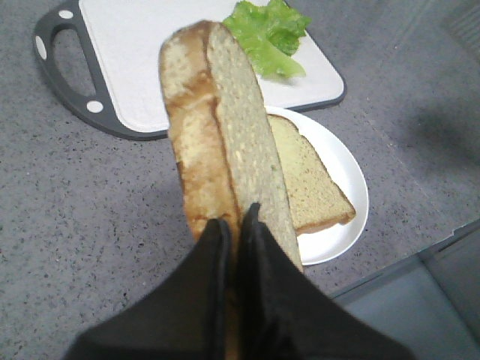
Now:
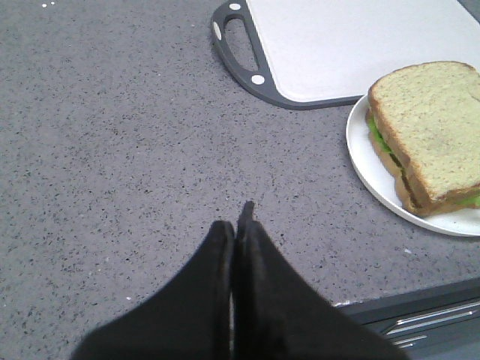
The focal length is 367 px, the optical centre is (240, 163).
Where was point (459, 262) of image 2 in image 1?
hidden
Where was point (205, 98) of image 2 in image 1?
[29, 132]
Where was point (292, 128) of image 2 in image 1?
[136, 163]
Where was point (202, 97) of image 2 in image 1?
[25, 131]
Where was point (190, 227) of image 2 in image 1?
[11, 304]
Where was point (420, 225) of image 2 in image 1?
hidden
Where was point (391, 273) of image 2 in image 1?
hidden
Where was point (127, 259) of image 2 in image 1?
out of view
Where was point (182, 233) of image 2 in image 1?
[0, 314]
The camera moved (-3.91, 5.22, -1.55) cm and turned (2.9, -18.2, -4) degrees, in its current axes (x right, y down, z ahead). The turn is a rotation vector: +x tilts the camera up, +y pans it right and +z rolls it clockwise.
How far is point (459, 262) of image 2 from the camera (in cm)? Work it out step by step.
Same point in image 1: hidden, so can't triangulate
Depth by eye ≈ 30.3 cm
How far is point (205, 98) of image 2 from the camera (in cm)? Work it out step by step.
Same point in image 1: (29, 132)
Lens distortion: small
Without the rotation = (29, 132) rotated by (-2.9, 18.2, 4) degrees = (166, 144)
Shift in y = 144 - 98 = 46 px
Pixels from centre = 144 - 163 = -19 px
Depth = (focal length · move down - pixels from centre · move ahead) / shift = (367 · 5.22 - (-19) · (-1.55)) / 46 = (1915.74 - 29.45) / 46 = 1886.29 / 46 = 41.0 cm
